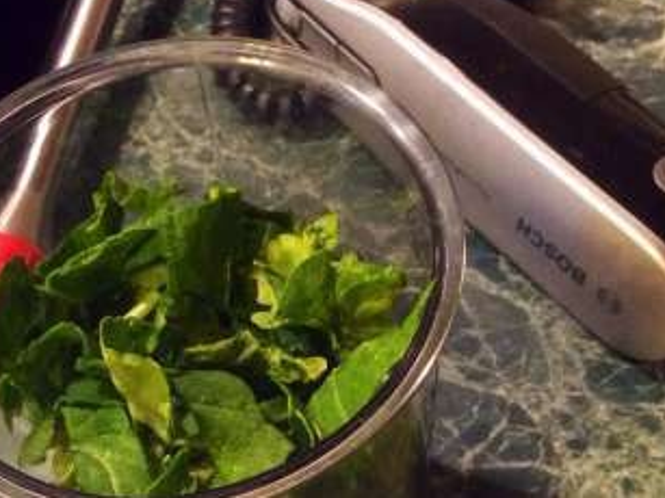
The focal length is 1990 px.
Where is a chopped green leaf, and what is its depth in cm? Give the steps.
Pixel: (362, 373)
Edges: (315, 427), (432, 289)
Apparent span = sqrt((432 - 315)^2 + (427 - 289)^2) = 181 px
Actual span ≈ 4.9 cm
Distance from the camera = focal length * actual span / apparent span = 1990 * 4.9 / 181 = 53.9 cm
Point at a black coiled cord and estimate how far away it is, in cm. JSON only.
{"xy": [254, 22], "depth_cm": 74.6}
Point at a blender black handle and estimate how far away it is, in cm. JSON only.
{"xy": [525, 94], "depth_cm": 65.3}
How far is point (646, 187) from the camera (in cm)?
62.9
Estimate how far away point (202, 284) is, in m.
0.561
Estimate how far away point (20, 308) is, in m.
0.556
